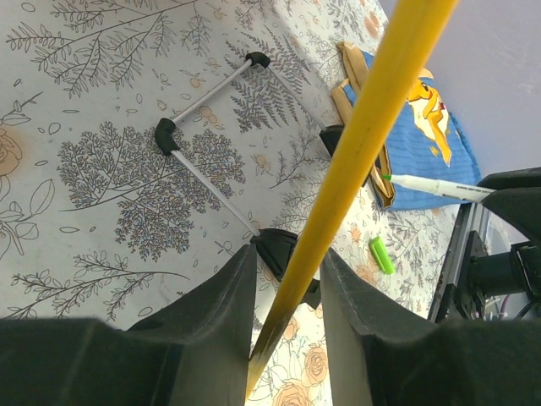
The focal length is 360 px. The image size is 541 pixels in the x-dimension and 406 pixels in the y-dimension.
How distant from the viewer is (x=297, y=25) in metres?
0.423

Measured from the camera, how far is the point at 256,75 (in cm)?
34.0

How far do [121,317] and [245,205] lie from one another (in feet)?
0.391

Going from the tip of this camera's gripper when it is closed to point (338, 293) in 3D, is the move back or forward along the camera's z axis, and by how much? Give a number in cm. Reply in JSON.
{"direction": "back", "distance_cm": 5.6}

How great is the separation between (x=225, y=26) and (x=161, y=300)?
245 millimetres

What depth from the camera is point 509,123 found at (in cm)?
69.9

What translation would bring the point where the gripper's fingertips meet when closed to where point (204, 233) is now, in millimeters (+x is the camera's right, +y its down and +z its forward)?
(-52, 0, 99)

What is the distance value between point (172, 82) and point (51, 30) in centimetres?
7.6

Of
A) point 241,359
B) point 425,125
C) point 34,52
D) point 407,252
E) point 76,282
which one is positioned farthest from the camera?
point 425,125

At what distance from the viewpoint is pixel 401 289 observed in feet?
1.320

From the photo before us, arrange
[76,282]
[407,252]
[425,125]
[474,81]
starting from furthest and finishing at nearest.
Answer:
[474,81]
[425,125]
[407,252]
[76,282]

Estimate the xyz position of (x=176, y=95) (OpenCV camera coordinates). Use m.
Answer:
(-0.068, -0.078, 0.268)

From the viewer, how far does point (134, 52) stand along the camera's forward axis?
0.254 m

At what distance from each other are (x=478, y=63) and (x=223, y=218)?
667 millimetres

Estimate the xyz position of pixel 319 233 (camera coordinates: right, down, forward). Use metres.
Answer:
(0.012, 0.008, 0.090)

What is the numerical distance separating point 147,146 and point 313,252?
176 mm

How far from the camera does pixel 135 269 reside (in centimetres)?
20.9

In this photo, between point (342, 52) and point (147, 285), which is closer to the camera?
point (147, 285)

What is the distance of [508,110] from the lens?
27.12 inches

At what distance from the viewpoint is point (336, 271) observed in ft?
0.360

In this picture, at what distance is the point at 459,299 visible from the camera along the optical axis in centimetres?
48.3

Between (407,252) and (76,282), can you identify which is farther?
(407,252)

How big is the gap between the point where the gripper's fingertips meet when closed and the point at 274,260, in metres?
0.127

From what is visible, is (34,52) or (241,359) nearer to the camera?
(241,359)

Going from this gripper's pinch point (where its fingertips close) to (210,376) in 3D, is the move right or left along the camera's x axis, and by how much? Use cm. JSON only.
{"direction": "left", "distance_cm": 1.9}

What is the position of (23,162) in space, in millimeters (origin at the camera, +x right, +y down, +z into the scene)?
(-123, -20, 188)

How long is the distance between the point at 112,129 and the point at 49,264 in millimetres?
87
